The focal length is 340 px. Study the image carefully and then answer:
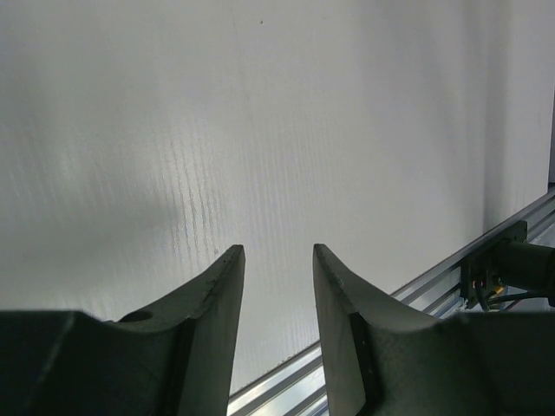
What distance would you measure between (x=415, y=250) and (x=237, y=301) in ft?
0.889

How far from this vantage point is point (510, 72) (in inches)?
17.32

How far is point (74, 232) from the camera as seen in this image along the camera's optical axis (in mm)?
156

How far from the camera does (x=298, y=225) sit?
24.3 centimetres

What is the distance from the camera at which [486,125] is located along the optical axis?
0.414 m

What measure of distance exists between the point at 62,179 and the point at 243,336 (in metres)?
0.144

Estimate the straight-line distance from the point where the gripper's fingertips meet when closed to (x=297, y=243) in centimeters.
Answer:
9.7

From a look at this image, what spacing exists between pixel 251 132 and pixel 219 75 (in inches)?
1.47

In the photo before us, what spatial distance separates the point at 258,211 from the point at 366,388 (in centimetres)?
16.5

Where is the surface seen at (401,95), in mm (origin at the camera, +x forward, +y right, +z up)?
(301, 111, 99)

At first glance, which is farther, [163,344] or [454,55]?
[454,55]

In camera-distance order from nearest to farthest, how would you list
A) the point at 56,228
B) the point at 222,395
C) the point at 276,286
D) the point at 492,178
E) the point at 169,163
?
the point at 222,395 < the point at 56,228 < the point at 169,163 < the point at 276,286 < the point at 492,178

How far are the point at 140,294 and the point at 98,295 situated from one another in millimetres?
21

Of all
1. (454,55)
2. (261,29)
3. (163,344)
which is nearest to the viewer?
(163,344)

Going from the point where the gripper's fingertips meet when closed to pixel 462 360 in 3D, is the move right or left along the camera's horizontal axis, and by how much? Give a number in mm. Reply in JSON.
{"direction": "right", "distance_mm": 20}

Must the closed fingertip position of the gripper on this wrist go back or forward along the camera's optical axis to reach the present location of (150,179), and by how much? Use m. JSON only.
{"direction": "forward", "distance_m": 0.026}

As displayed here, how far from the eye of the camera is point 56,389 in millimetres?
32

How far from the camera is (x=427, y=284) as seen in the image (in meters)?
0.368

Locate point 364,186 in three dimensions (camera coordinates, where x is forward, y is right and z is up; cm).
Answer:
(28.3, 7.2, 1.7)

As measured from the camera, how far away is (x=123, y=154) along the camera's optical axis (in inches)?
6.53

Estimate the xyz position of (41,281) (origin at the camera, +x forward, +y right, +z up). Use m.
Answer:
(0.150, -0.107, -0.034)

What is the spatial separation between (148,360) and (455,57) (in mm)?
406

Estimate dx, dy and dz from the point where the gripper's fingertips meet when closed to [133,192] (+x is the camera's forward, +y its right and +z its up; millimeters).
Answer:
(21, -72, 25)

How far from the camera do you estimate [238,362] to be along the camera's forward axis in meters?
0.224

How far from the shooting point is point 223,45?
192mm

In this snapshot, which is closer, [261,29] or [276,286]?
[261,29]

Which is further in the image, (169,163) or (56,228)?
(169,163)
